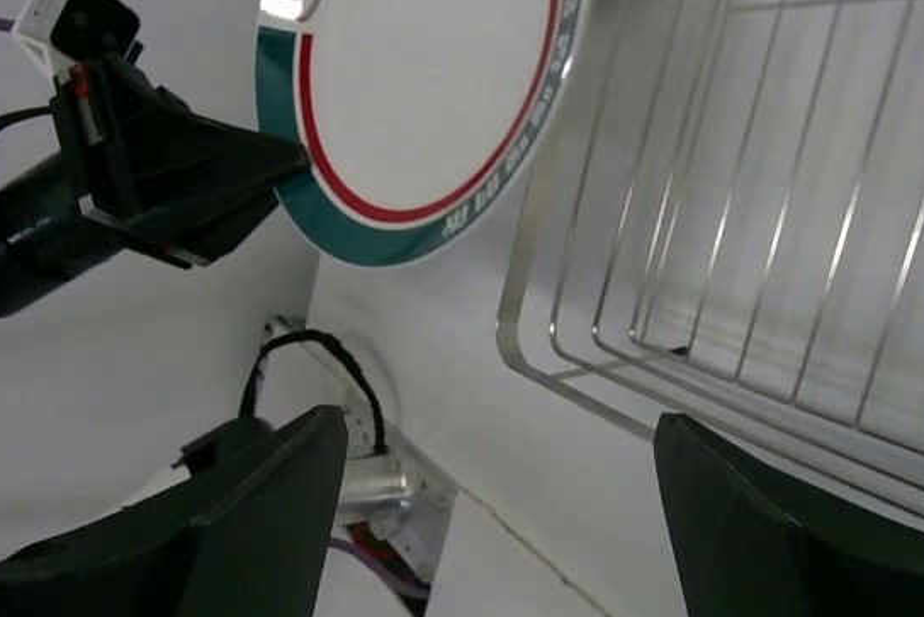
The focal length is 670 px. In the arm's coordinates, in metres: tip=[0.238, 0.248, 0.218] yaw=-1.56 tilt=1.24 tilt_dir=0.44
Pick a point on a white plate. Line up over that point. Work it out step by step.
White plate: pixel (418, 34)
Where the gripper would land: (893, 436)
Error right in the picture ≈ -0.101 m
Error up in the picture ≈ 0.168 m
Picture right, in the arm's axes = (cos(yaw), sin(yaw)) = (cos(-1.56), sin(-1.56)) = (0.011, -1.000)
Picture up, in the arm's axes = (-sin(yaw), cos(yaw)) = (1.000, 0.011)
Move = error right × picture right + error up × picture up = -0.101 × (0.011, -1.000) + 0.168 × (1.000, 0.011) = (0.167, 0.103) m
New position = tip + move = (0.238, 0.248) + (0.167, 0.103) = (0.405, 0.351) m
Length of the move = √(0.167² + 0.103²) = 0.196 m
Lined up already (within 0.02 m)? 0.196 ≥ 0.02, so no
